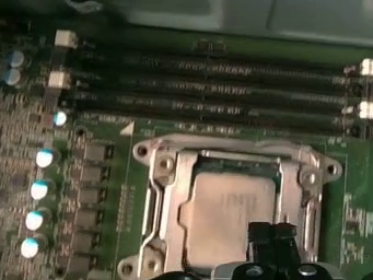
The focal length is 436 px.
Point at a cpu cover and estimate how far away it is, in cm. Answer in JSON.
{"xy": [161, 195], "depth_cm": 20.6}
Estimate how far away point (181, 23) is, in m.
0.222
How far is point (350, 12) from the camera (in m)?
0.182
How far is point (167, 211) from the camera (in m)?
0.204
